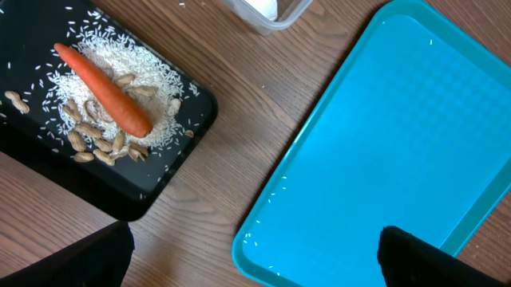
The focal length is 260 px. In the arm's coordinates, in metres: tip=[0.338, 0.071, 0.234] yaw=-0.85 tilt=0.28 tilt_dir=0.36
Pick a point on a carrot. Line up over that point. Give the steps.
Carrot: pixel (128, 115)
Spot straight below the gripper: (237, 133)
Offset right in the picture ≈ -0.118 m
Offset up in the picture ≈ 0.026 m
Picture right, in the arm's axes = (cos(yaw), sin(yaw)) = (cos(-0.85), sin(-0.85)) = (0.660, -0.751)
Picture up, in the arm's axes = (-sin(yaw), cos(yaw)) = (0.751, 0.660)
Move = offset right · picture right + offset up · picture up = -0.118 · (0.660, -0.751) + 0.026 · (0.751, 0.660) = (-0.058, 0.106) m
Target = tip + move = (0.338, 0.071) + (-0.058, 0.106) = (0.280, 0.177) m
Distance to move = √((-0.058)² + 0.106²) = 0.121 m
Lined up before the move (within 0.02 m)? 0.121 ≥ 0.02, so no
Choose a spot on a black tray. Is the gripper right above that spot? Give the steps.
Black tray: pixel (121, 188)
Spot straight below the gripper: (237, 133)
Offset right in the picture ≈ -0.148 m
Offset up in the picture ≈ -0.070 m
Picture right, in the arm's axes = (cos(yaw), sin(yaw)) = (cos(-0.85), sin(-0.85)) = (0.660, -0.751)
Picture up, in the arm's axes = (-sin(yaw), cos(yaw)) = (0.751, 0.660)
Move = offset right · picture right + offset up · picture up = -0.148 · (0.660, -0.751) + (-0.070) · (0.751, 0.660) = (-0.150, 0.065) m
Target = tip + move = (0.338, 0.071) + (-0.150, 0.065) = (0.188, 0.136) m
Distance to move = √((-0.150)² + 0.065²) = 0.163 m
Lined up (within 0.02 m)? 0.163 ≥ 0.02, so no
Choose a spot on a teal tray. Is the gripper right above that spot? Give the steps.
Teal tray: pixel (396, 162)
Spot straight below the gripper: (237, 133)
Offset right in the picture ≈ 0.216 m
Offset up in the picture ≈ -0.041 m
Picture right, in the arm's axes = (cos(yaw), sin(yaw)) = (cos(-0.85), sin(-0.85)) = (0.660, -0.751)
Picture up, in the arm's axes = (-sin(yaw), cos(yaw)) = (0.751, 0.660)
Move = offset right · picture right + offset up · picture up = 0.216 · (0.660, -0.751) + (-0.041) · (0.751, 0.660) = (0.112, -0.189) m
Target = tip + move = (0.338, 0.071) + (0.112, -0.189) = (0.450, -0.118) m
Distance to move = √(0.112² + (-0.189)²) = 0.220 m
Lined up (within 0.02 m)? 0.220 ≥ 0.02, so no
